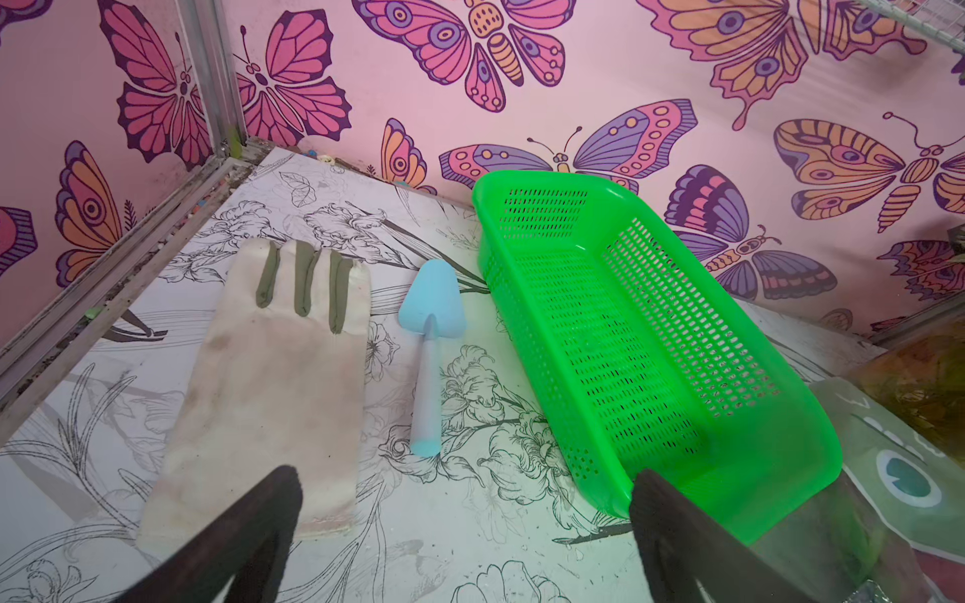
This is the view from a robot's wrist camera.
Prompt: If the pale blue trowel were nudged slightly rightward in the image, would it get farther sideways from the cream work glove?
Response: Yes

Prompt: If the picture were rotated 90 degrees to the left, would the cream work glove sit above or below the pale blue trowel?
Response: Below

Prompt: Would you need to subtract from the green basket located at <665, 388>'s x-coordinate to reach the centre's x?
Response: Yes

